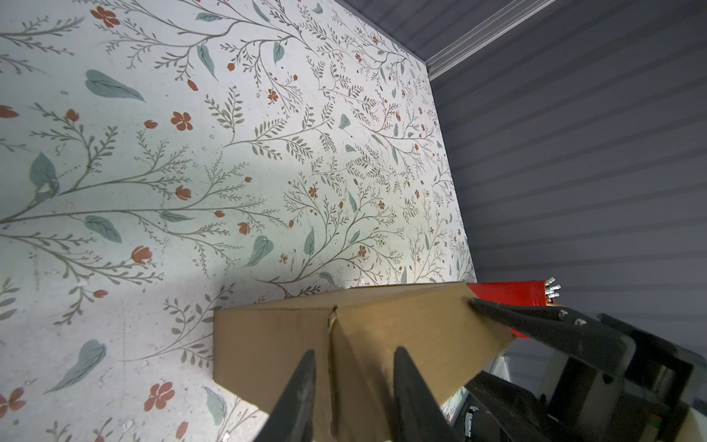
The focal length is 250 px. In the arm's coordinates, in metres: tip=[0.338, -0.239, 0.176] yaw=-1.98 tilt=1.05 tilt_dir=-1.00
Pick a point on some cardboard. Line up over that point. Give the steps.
Cardboard: at (354, 324)
Where the gripper would land: (336, 361)
Gap right in the image: about 0.007 m
Gap up in the image: about 0.013 m
Image right, in the arm's axes = (cos(yaw), sin(yaw)) = (cos(-1.98), sin(-1.98)) = (-0.398, -0.917)
Image up, in the arm's axes = (-sin(yaw), cos(yaw)) = (0.917, -0.398)
Move = gap right * image right + gap up * image up = 0.007 * (-0.398, -0.917) + 0.013 * (0.917, -0.398) = (0.009, -0.012) m
New position = tip + move = (0.338, -0.239) + (0.009, -0.012) = (0.347, -0.251) m
Length of the move = sqrt(0.009^2 + (-0.012)^2) = 0.015 m
Already lined up (within 0.02 m)? 0.015 < 0.02, so yes
